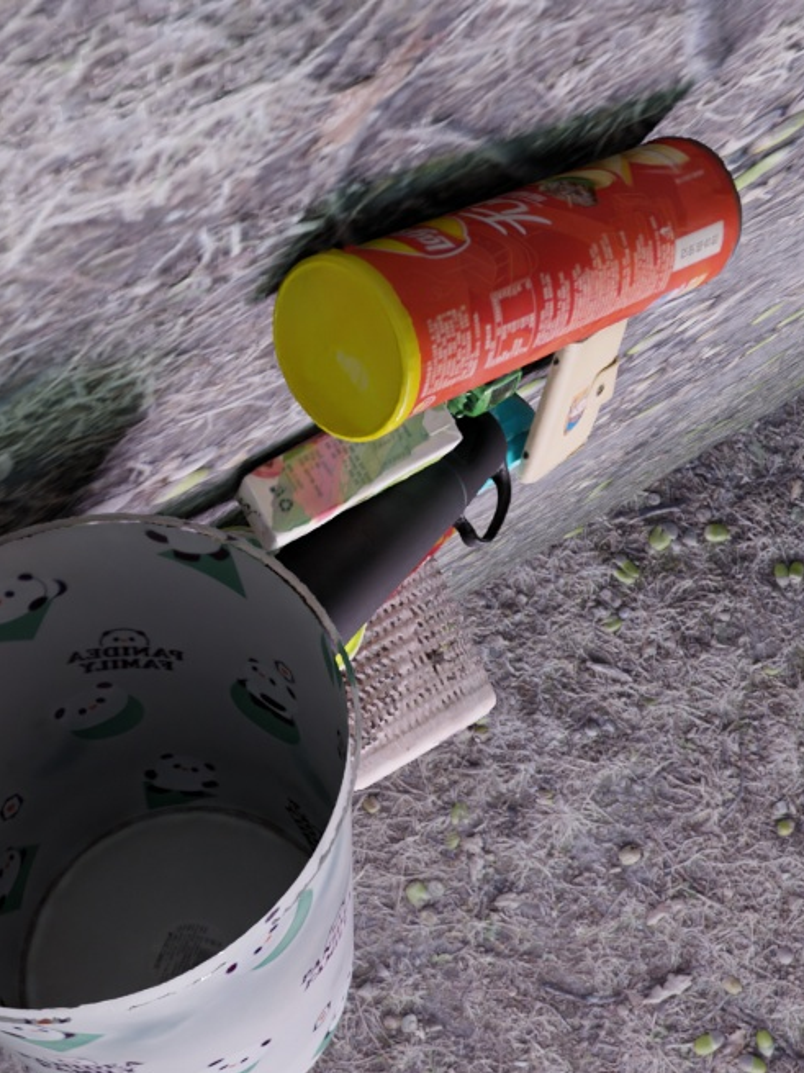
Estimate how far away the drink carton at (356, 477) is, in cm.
84.7
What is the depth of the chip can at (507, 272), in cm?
61.0
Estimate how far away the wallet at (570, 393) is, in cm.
102.1
